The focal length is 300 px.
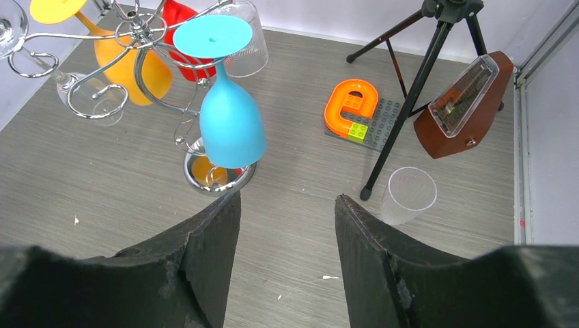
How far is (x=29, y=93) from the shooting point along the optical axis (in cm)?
73.9

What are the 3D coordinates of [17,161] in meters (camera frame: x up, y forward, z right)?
(0.008, 0.647, -0.606)

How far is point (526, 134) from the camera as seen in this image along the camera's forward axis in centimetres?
58.8

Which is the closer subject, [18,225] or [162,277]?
[162,277]

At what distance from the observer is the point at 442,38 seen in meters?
0.404

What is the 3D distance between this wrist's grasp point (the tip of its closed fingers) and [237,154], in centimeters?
23.1

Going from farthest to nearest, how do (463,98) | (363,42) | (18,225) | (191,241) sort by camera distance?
1. (363,42)
2. (18,225)
3. (463,98)
4. (191,241)

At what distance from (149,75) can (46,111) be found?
0.480 meters

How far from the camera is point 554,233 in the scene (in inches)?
17.92

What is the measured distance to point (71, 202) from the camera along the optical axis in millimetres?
591

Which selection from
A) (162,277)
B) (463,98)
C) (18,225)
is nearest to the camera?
(162,277)

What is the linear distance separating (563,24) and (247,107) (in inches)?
25.54

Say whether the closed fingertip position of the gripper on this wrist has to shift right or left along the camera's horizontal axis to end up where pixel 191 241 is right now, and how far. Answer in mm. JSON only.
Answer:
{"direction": "left", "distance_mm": 25}

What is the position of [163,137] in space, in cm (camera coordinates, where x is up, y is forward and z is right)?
(6.0, 64.9, -28.1)

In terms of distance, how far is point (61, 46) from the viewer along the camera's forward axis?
0.831 m

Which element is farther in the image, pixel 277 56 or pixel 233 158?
pixel 277 56

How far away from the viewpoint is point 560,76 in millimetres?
543

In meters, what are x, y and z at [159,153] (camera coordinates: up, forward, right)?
(0.025, 0.631, -0.282)

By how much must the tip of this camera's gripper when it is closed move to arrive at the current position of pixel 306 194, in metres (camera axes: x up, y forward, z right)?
(-0.039, 0.415, 0.032)

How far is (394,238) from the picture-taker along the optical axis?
0.088m

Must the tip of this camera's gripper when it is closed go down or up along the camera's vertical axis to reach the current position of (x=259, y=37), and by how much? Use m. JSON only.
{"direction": "up", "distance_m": 0.180}

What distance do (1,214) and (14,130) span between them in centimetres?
21.4

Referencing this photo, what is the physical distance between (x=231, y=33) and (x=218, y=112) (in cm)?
8.8

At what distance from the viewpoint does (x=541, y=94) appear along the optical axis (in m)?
0.587

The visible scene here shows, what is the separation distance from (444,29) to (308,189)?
0.337 metres

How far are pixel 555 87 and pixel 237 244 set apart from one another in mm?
660

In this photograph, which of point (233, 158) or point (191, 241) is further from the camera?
point (233, 158)
